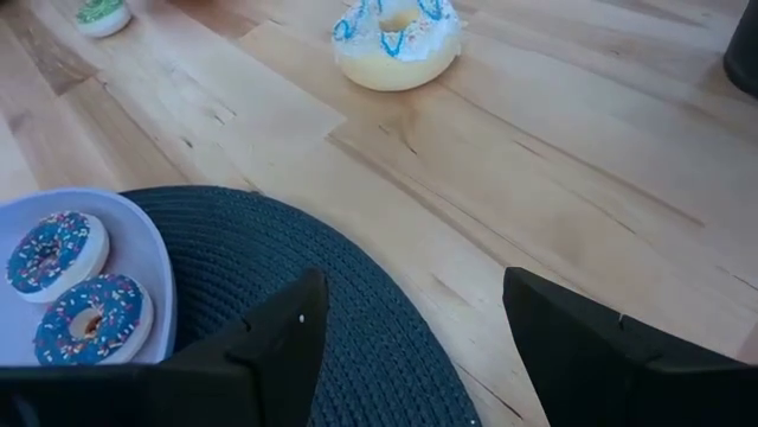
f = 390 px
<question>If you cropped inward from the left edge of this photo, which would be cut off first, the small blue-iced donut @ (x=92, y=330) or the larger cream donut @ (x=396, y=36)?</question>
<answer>the small blue-iced donut</answer>
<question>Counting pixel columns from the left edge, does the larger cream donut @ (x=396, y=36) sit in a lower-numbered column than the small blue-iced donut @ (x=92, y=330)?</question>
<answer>no</answer>
